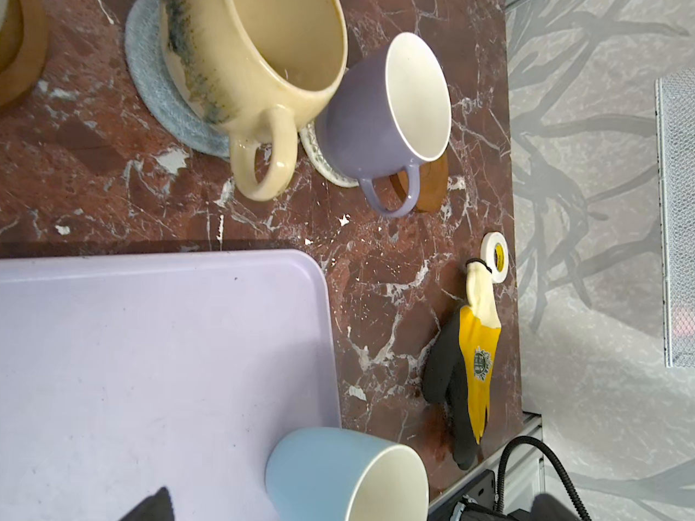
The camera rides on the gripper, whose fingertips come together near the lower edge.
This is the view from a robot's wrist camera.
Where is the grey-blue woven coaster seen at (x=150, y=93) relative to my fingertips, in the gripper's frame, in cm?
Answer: left: 12.2 centimeters, up: 9.6 centimeters and forward: 20.4 centimeters
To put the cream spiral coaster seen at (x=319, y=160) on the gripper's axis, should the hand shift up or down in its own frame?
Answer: up
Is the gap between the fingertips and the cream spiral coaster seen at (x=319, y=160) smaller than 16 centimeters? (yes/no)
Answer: no
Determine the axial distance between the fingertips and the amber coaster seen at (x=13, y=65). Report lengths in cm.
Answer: 15.6 centimeters
